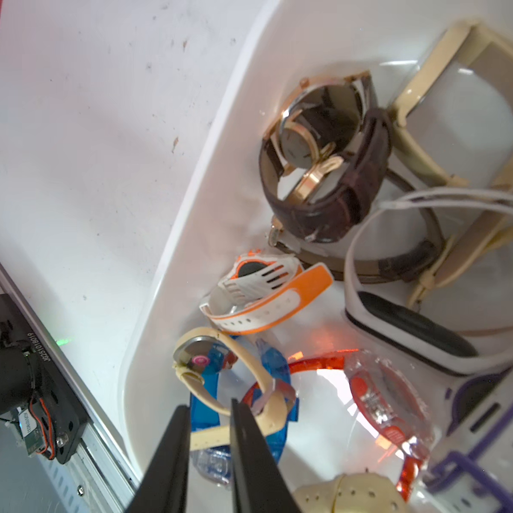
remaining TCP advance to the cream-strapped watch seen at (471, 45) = 7.0 cm
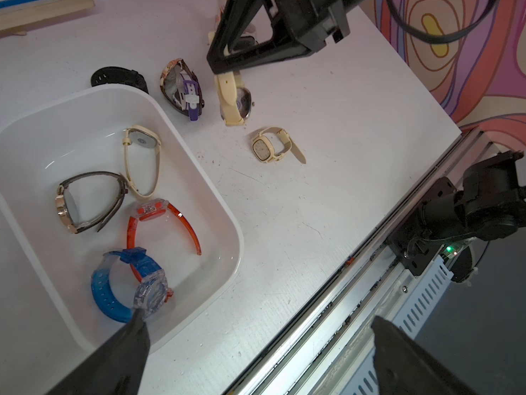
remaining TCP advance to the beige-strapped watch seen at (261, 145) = 28.5 cm
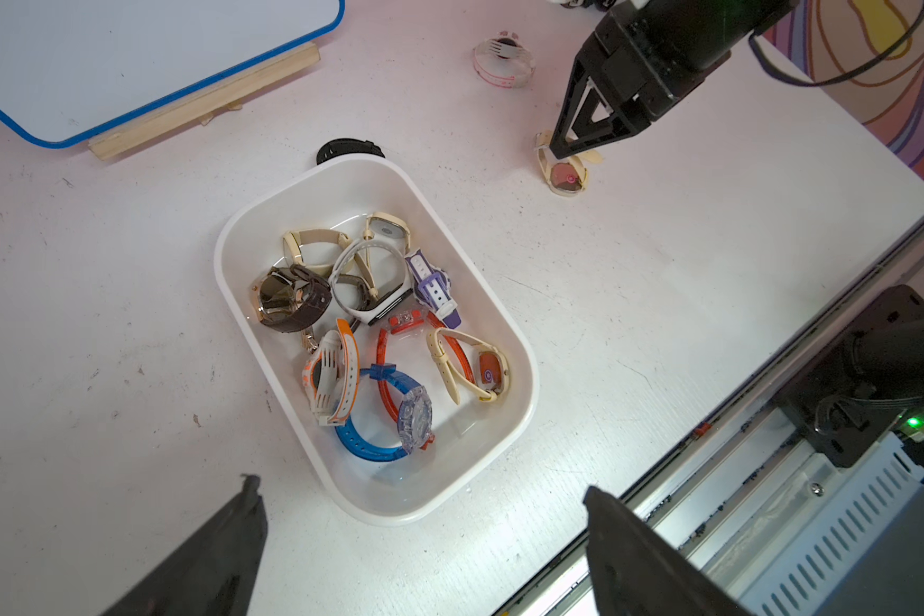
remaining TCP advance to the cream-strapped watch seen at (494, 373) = 17.4 cm
